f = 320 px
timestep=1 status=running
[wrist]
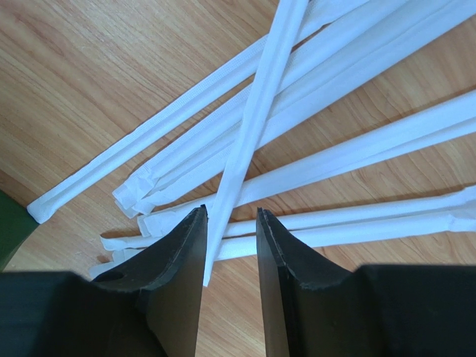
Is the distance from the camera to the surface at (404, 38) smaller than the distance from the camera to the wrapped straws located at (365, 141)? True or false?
true
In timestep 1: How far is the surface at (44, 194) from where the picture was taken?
20.4 centimeters or so.
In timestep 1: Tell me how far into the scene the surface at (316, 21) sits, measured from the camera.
Depth: 14.5 centimeters.
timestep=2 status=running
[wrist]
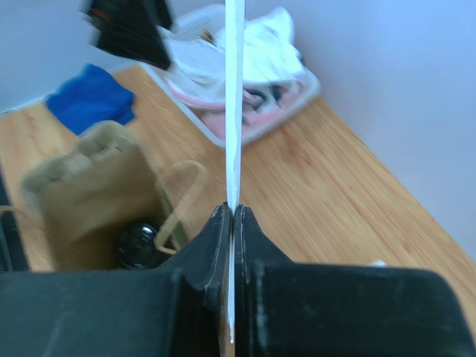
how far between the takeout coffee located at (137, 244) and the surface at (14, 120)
Around 48.1 centimeters.
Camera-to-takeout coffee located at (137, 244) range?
I'd say 49.5 centimeters.
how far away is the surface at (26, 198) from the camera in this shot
Estimated at 54.4 centimeters.
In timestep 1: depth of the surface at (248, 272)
I'd estimate 22.6 centimeters.
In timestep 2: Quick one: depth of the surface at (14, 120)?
Approximately 71.6 centimeters.
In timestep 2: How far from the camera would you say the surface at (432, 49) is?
48.3 centimeters.
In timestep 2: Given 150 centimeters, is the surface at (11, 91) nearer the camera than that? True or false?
true
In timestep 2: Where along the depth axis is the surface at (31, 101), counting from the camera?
The depth is 77.5 centimeters.
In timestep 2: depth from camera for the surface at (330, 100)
That's 74.7 centimeters.
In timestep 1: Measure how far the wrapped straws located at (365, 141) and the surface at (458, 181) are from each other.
Around 6.2 centimeters, point to point.
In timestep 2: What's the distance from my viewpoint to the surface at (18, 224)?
Around 60.1 centimeters.
